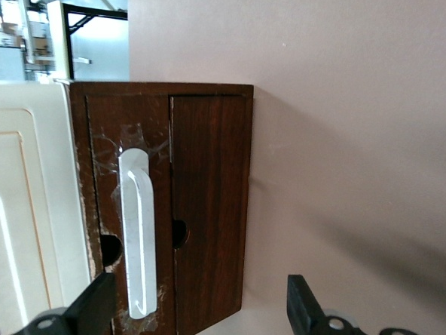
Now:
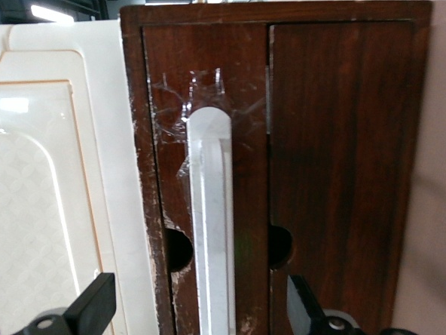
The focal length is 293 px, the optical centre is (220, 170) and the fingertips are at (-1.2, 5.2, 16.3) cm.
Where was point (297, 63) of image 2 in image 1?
[187, 119]
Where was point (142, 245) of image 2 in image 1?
[81, 252]
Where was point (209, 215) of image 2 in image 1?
[144, 220]
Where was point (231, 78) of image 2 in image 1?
[147, 129]
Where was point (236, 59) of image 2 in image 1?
[150, 117]
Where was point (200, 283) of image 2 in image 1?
[129, 269]
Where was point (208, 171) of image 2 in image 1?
[143, 191]
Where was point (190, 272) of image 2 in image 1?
[120, 263]
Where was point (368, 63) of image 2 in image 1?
[225, 118]
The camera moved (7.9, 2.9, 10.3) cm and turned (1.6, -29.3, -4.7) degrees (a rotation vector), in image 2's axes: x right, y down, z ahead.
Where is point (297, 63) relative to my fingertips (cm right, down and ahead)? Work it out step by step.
In image 1: (187, 119)
Lens distortion: small
Without the rotation = (187, 119) rotated by (-1.6, 29.3, 4.7) degrees = (348, 128)
Shift in y = 128 − 63 = 65 px
Pixels from centre = 128 − 170 = -42 px
Depth = (focal length × move down − pixels from centre × move ahead) ÷ shift = (293 × 2.9 − (-42) × 10.3) ÷ 65 = (849.7 − (-432.6)) ÷ 65 = 1282.3 ÷ 65 = 19.7 cm
Right of the camera = (x − centre x) × depth ÷ focal length = (297 − 220) × 19.7 ÷ 293 = 5.2 cm
Down from the camera = (y − centre y) × depth ÷ focal length = (63 − 170) × 19.7 ÷ 293 = -7.2 cm
From the fingertips = (right, down, depth) − fingertips = (5.2, -7.2, 19.7) − (-1.2, 5.2, 16.3) = (6.4, -12.4, 3.4) cm
Would the fingertips close on that exact spot? no
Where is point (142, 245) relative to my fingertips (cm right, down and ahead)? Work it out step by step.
In image 1: (81, 252)
Lens distortion: small
Without the rotation = (81, 252) rotated by (-1.6, 29.3, 4.7) degrees = (234, 248)
Shift in x = 234 − 142 = 92 px
Pixels from centre = 234 − 220 = 14 px
Depth = (focal length × move right − pixels from centre × move ahead) ÷ shift = (293 × 7.9 − 14 × 10.3) ÷ 92 = (2314.7 − 144.2) ÷ 92 = 2170.5 ÷ 92 = 23.6 cm
Right of the camera = (x − centre x) × depth ÷ focal length = (142 − 220) × 23.6 ÷ 293 = -6.3 cm
Down from the camera = (y − centre y) × depth ÷ focal length = (245 − 170) × 23.6 ÷ 293 = 6.0 cm
From the fingertips = (right, down, depth) − fingertips = (-6.3, 6.0, 23.6) − (-1.2, 5.2, 16.3) = (-5.1, 0.8, 7.3) cm
Would the fingertips close on that exact spot? no
